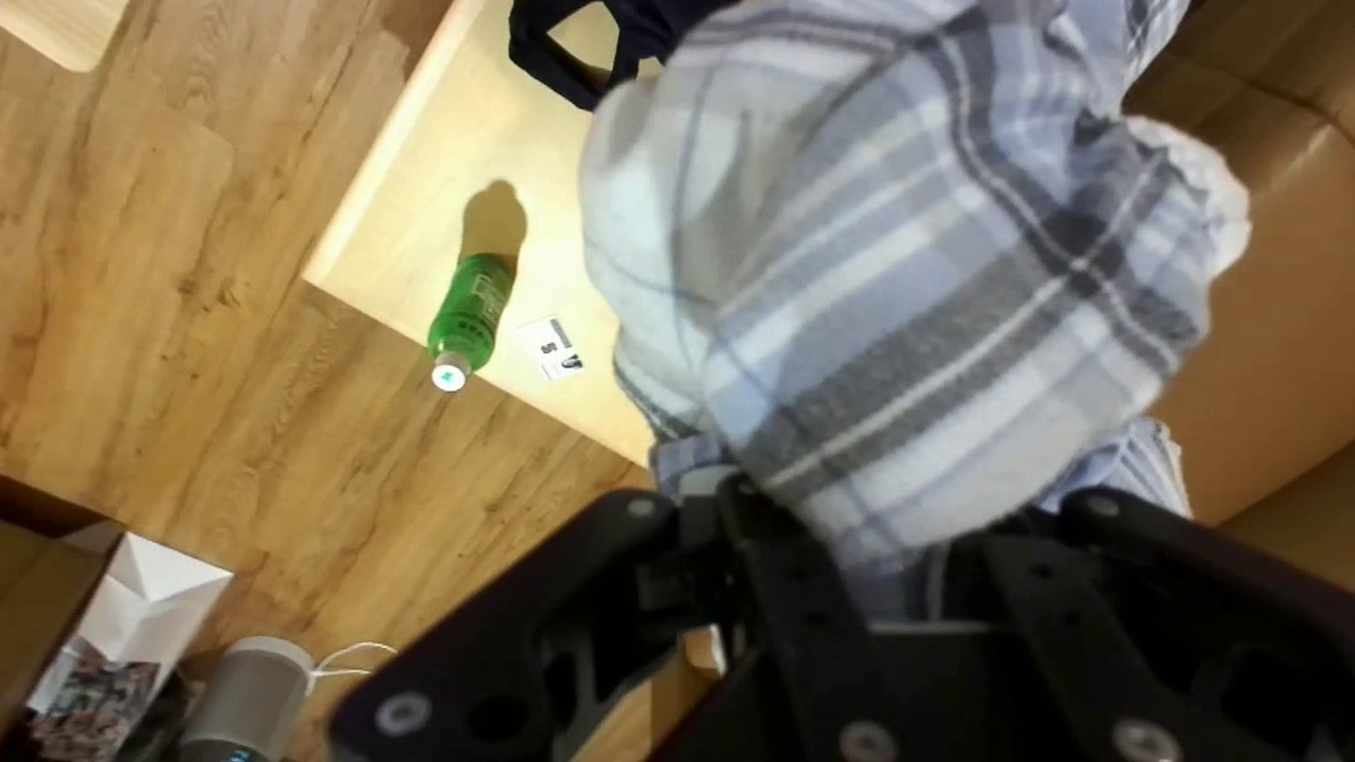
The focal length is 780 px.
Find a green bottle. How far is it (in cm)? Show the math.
Pixel: (470, 312)
Opposite edges: (438, 313), (497, 330)
Apparent size = √((497 - 438)² + (330 - 313)²) = 61 px
True size ≈ 6.0 cm
Depth = focal length · true size / apparent size = 780 · 6.0 / 61 = 76.7 cm
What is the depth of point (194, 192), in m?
1.29
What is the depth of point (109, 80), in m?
1.19
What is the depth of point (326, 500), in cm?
167.7
